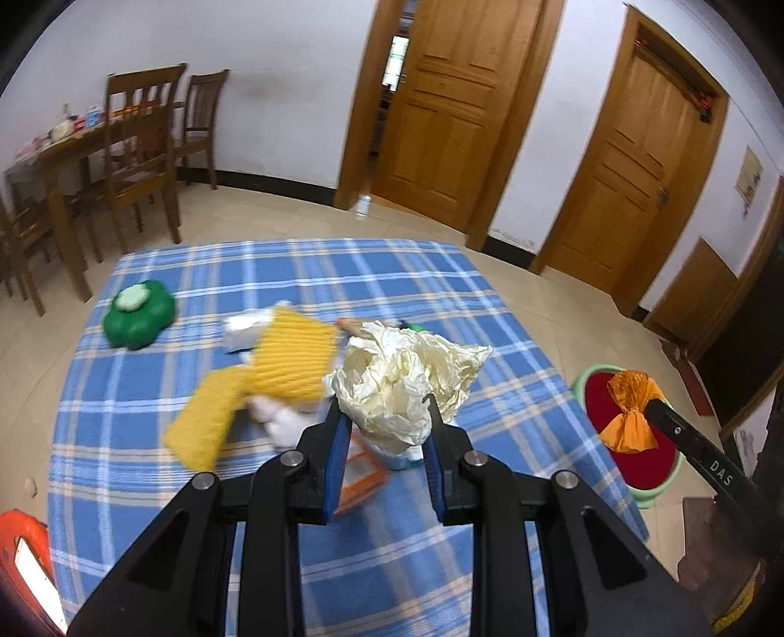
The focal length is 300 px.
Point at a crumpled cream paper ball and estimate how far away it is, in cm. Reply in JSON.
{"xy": [407, 378], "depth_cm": 10.0}
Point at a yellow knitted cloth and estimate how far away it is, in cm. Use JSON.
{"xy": [275, 373], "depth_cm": 18.7}
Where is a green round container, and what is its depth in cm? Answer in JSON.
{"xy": [140, 314], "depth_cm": 22.7}
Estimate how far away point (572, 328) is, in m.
1.441
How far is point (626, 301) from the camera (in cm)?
173.5
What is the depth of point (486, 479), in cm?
6.6
